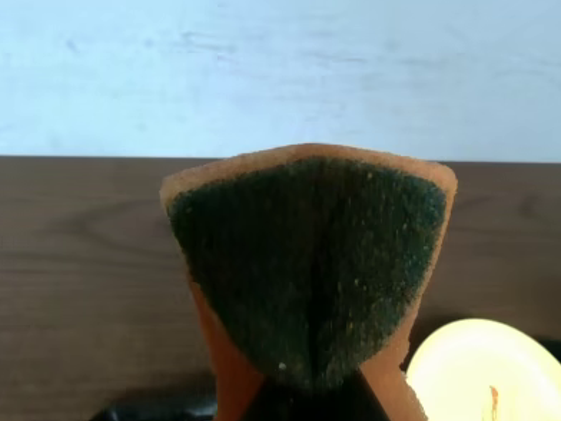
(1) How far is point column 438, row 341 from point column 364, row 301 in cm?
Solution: 33.8cm
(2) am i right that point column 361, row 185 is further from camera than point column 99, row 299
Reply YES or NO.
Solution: NO
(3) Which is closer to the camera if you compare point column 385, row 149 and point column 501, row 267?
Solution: point column 501, row 267
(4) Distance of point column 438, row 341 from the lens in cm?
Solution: 38.5cm
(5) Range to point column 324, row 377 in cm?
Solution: 8.2cm
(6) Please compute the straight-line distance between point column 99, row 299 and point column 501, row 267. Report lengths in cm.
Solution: 42.6cm
